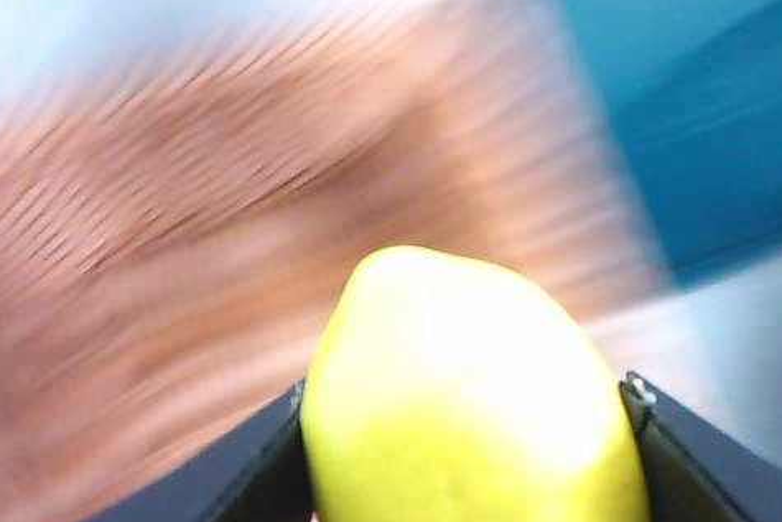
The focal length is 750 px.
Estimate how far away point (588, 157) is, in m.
0.312
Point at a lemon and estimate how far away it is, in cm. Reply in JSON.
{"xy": [481, 501], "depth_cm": 9.5}
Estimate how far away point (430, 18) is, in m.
0.255
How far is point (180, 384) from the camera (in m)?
0.263
